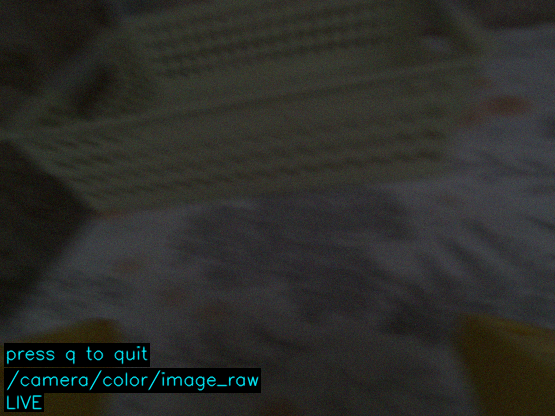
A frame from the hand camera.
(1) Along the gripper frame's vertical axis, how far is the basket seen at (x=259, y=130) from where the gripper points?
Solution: 26 millimetres up
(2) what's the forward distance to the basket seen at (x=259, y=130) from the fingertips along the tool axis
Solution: 131 millimetres
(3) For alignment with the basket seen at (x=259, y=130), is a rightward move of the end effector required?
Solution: no
